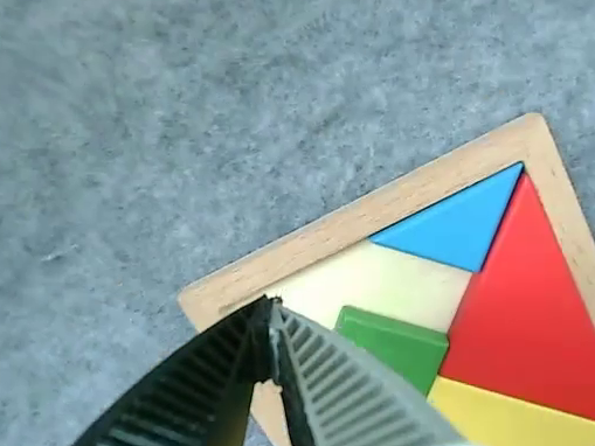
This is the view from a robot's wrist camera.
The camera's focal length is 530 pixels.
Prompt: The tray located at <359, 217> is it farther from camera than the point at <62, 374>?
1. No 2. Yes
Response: 1. No

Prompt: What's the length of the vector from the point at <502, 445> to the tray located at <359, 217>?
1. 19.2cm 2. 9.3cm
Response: 2. 9.3cm

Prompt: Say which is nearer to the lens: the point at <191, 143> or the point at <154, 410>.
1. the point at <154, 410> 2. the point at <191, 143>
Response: 1. the point at <154, 410>

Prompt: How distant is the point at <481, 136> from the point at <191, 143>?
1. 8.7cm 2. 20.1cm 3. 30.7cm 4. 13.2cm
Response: 1. 8.7cm

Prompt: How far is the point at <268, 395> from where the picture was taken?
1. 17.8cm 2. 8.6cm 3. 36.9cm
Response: 1. 17.8cm

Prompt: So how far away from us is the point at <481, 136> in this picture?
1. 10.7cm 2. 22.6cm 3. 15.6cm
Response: 3. 15.6cm

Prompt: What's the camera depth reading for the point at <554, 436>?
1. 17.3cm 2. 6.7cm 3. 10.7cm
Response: 1. 17.3cm

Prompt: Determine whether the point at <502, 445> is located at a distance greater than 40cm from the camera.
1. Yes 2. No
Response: 2. No

